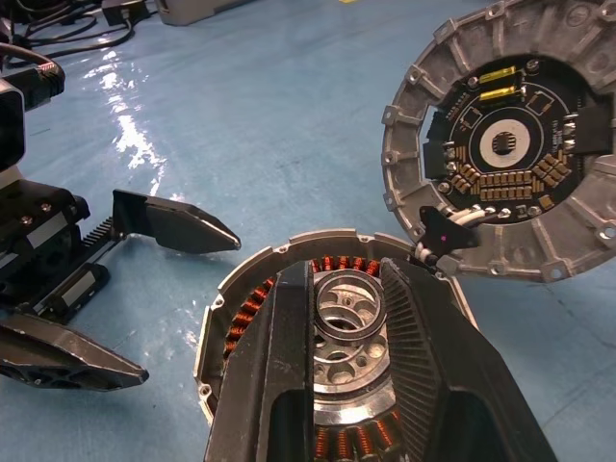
Query: Please compare the point at (165, 38) and the point at (428, 361) and say which is nearer to the camera.
Result: The point at (428, 361).
Query: Between the point at (479, 384) and the point at (331, 382), how much farther out is the latter? No need to be exact.
Result: Around 53 millimeters.
Query: If I'm looking through this camera, how far away is the point at (516, 256)? No need to be exact.
Result: Around 124 millimeters.
Query: How much farther into the scene does the point at (100, 247) lie than the point at (474, 373)? No need to be exact.
Result: Around 146 millimeters.
Query: Please give distance of the point at (516, 256) from the point at (100, 247). No need to be exact.
Result: Around 200 millimeters.
